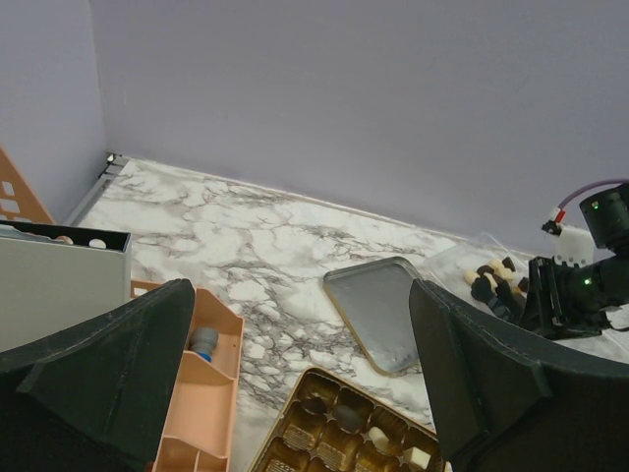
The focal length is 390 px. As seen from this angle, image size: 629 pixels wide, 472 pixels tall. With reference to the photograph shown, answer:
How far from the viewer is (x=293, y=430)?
0.430 metres

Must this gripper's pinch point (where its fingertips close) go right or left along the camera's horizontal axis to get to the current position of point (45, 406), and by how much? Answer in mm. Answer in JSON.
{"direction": "left", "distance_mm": 42}

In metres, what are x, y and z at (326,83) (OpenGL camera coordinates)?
(0.015, 0.255, -0.622)

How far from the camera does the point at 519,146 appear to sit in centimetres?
68.0

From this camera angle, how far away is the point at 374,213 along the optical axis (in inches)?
31.43

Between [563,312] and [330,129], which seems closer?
[563,312]

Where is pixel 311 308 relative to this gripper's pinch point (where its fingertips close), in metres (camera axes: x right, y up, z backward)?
(-0.003, -0.082, -0.428)

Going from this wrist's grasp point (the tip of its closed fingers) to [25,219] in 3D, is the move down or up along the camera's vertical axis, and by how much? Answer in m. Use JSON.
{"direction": "up", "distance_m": 0.039}

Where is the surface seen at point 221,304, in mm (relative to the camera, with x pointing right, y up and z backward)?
(-115, -76, -462)

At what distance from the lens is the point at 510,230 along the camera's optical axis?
813mm

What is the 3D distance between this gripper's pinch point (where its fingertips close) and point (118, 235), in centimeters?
10.7

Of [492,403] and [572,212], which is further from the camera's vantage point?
[572,212]

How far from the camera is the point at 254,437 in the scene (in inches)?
16.76

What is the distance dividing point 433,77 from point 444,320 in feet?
1.935

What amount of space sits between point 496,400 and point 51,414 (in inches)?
3.38

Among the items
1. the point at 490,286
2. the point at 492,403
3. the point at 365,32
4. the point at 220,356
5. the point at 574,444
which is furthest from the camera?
the point at 490,286

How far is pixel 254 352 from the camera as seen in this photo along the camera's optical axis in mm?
499

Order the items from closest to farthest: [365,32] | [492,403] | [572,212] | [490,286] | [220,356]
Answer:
[492,403], [220,356], [365,32], [490,286], [572,212]

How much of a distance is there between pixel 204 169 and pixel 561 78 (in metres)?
0.629

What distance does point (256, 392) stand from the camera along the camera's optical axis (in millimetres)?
462

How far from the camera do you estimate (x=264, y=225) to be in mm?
681

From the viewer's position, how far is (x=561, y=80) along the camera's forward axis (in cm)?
60.0

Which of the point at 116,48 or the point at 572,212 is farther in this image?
the point at 572,212

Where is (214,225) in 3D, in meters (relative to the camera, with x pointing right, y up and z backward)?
(-0.173, 0.026, -0.647)

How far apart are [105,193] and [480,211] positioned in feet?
2.292

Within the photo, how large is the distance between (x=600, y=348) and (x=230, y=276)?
0.670 meters

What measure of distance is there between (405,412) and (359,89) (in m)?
0.488
